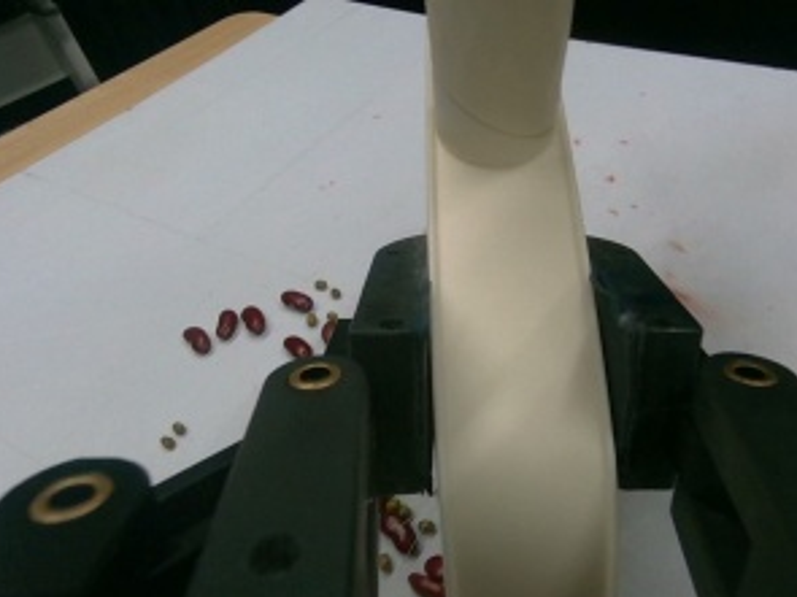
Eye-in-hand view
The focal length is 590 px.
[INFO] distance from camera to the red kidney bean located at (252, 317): 10.0 inches
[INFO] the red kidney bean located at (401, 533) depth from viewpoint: 7.3 inches
